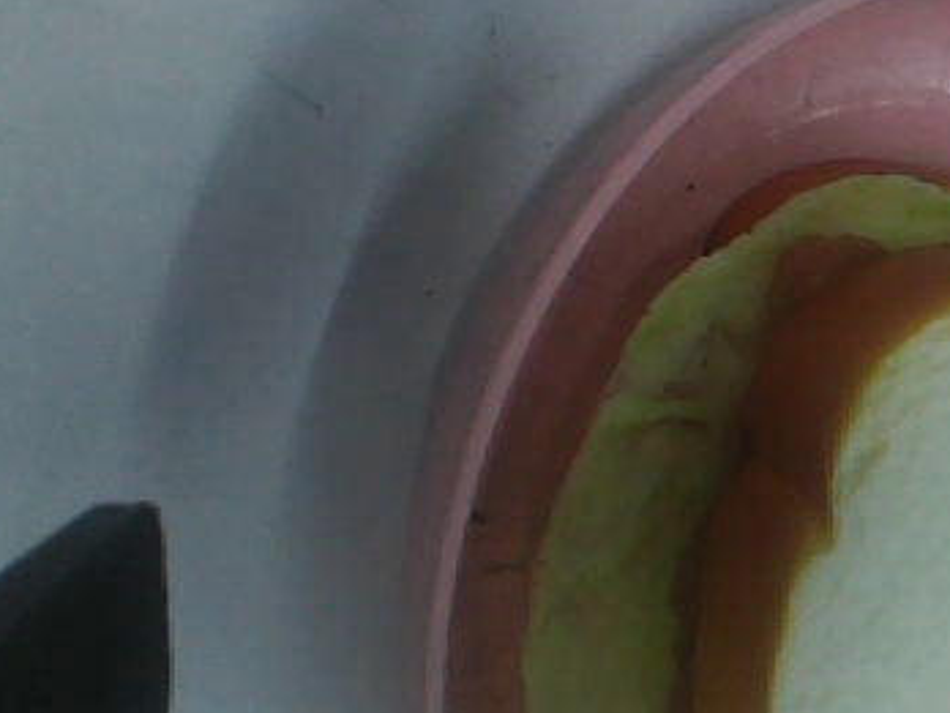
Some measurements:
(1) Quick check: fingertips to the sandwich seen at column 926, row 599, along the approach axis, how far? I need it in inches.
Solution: 2.9in
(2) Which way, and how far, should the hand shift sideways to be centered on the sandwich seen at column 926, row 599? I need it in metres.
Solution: Right 0.052m
